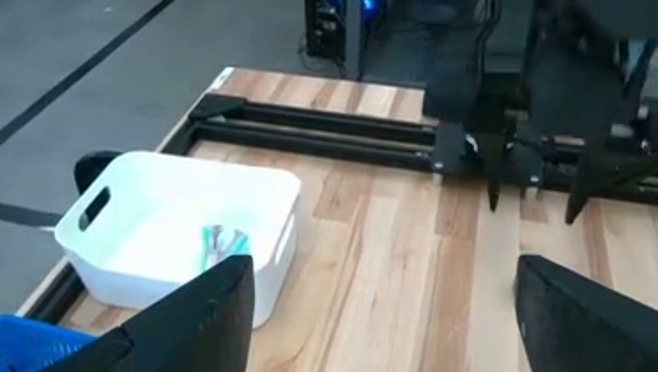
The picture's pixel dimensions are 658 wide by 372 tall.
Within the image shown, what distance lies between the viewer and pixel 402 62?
2376 mm

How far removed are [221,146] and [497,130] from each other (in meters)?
0.406

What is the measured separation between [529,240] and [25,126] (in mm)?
2258

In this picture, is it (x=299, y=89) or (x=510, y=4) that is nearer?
(x=510, y=4)

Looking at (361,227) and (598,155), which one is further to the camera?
(361,227)

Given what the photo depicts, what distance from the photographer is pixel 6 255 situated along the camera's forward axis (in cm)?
175.3

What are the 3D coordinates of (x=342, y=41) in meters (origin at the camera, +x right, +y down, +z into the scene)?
(0.060, -0.648, 2.565)

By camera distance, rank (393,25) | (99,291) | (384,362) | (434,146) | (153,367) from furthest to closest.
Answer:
(393,25)
(434,146)
(99,291)
(384,362)
(153,367)

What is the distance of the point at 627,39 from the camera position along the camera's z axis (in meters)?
0.306

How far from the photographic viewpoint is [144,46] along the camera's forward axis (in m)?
2.868

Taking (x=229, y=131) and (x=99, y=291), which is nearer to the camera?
(x=99, y=291)

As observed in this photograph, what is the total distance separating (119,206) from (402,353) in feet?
1.028

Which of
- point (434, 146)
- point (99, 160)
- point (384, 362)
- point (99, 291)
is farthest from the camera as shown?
point (434, 146)

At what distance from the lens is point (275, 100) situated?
0.817m

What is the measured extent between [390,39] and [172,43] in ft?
3.658

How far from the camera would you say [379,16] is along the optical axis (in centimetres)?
259.8

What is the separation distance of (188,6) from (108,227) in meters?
2.967

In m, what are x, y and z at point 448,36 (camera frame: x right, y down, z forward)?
(0.539, -0.675, 2.568)

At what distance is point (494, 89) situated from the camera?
40.2cm

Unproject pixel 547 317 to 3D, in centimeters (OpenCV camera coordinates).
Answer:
(3.6, 2.1, 9.3)

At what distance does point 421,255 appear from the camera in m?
0.578

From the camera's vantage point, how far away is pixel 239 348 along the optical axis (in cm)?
9.5

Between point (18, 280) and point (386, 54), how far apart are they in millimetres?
1614
